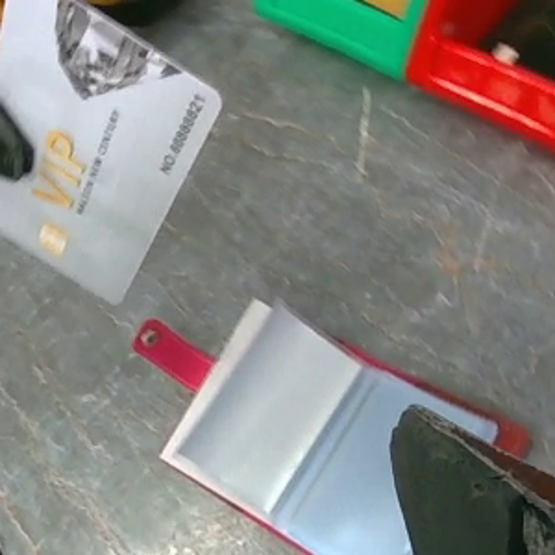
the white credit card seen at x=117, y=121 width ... 52 mm.
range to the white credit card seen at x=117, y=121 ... 172 mm.
